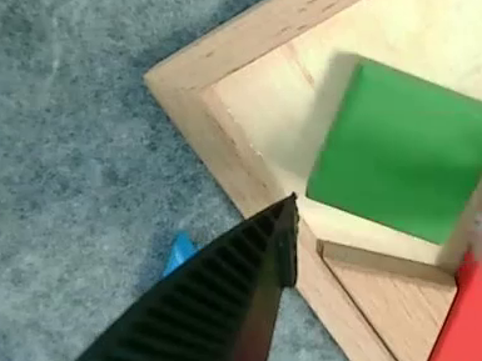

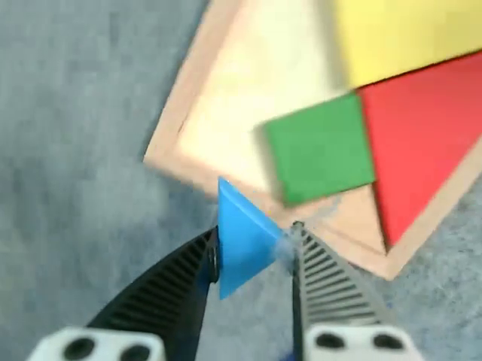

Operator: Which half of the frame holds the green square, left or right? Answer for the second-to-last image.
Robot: Right.
